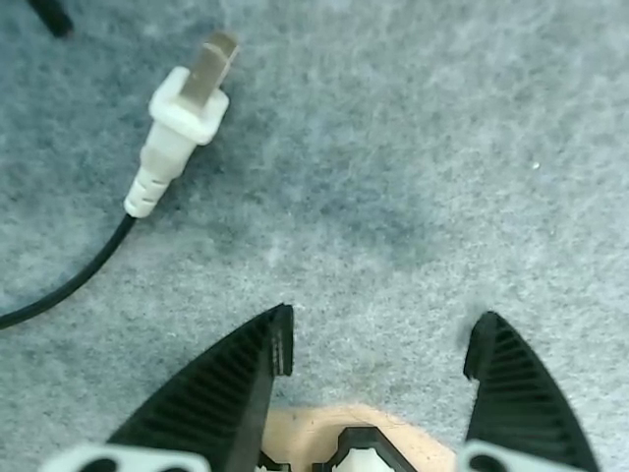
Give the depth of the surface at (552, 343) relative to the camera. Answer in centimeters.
14.7 cm

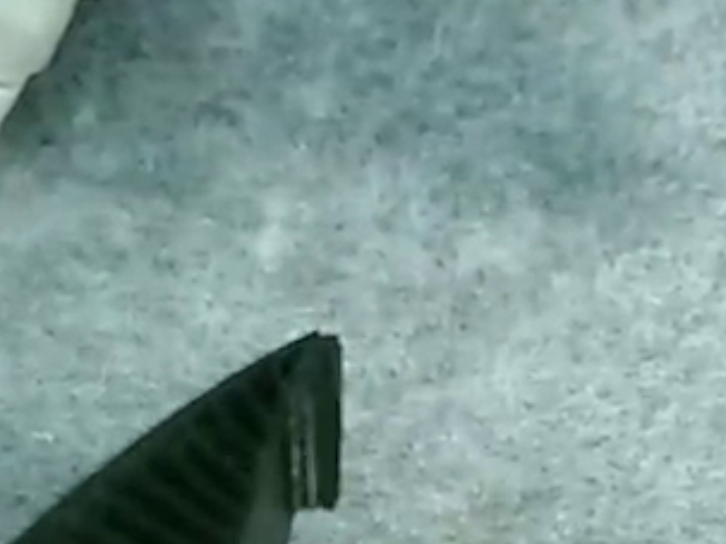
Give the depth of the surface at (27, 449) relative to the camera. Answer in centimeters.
16.6 cm

